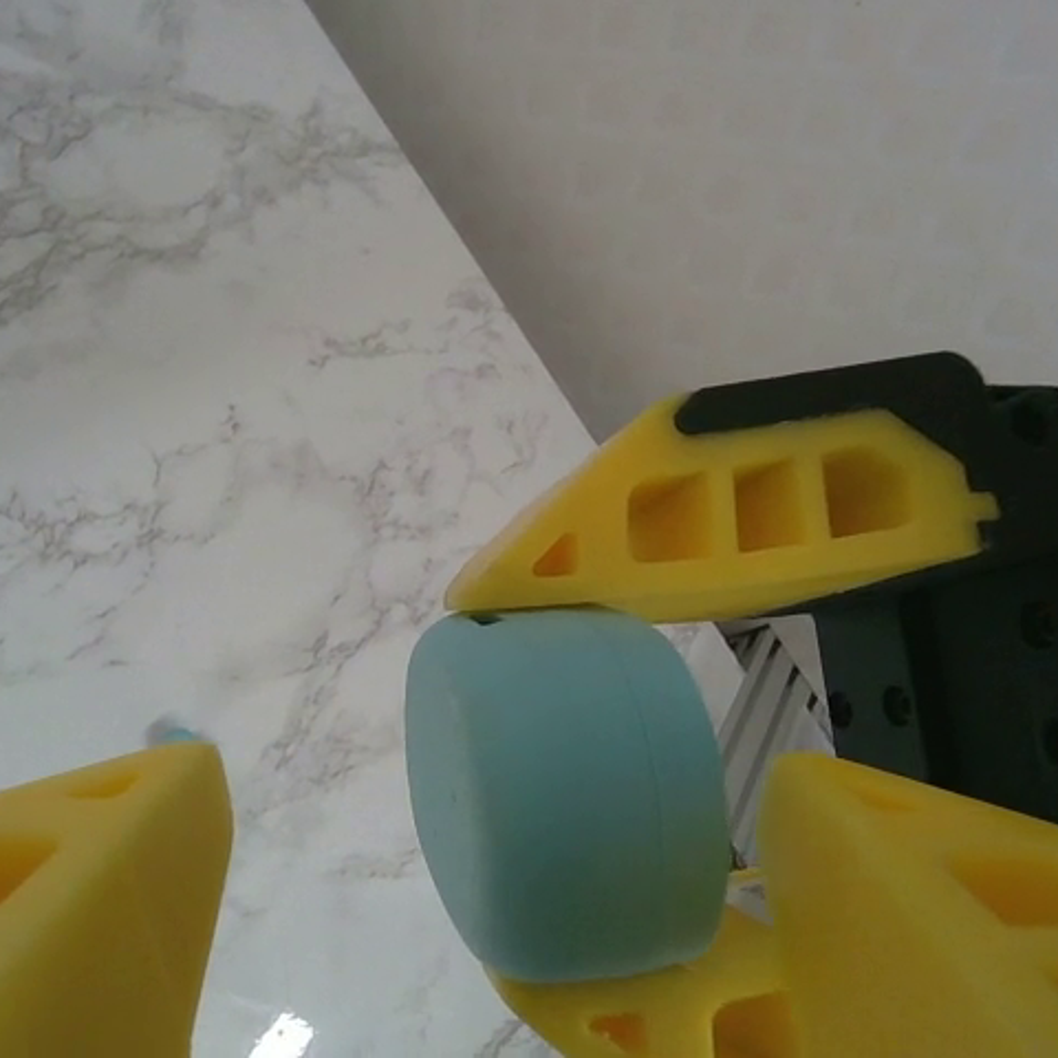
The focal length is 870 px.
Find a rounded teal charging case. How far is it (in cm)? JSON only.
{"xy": [563, 748], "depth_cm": 8.4}
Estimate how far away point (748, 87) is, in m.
0.557
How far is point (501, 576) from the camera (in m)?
0.104
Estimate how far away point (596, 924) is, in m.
0.085
